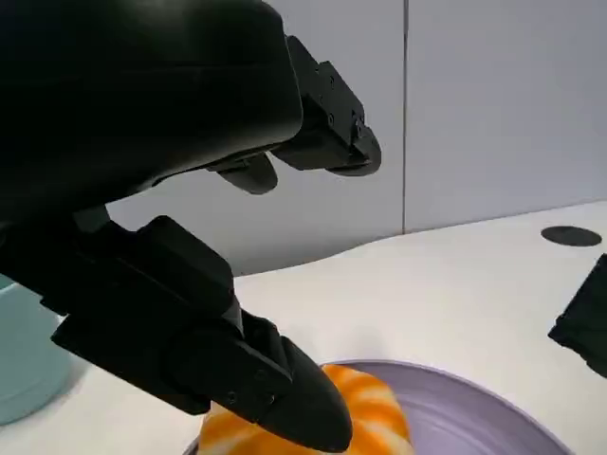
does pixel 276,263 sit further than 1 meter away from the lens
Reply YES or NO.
NO
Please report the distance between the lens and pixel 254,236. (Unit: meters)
About 0.436 meters.
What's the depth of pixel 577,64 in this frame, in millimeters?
It's about 394 millimeters away.
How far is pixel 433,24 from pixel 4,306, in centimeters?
Looks like 42.4 centimeters.
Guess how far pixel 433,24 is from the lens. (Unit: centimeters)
Close to 36.1 centimeters.
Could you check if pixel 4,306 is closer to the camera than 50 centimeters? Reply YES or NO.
YES
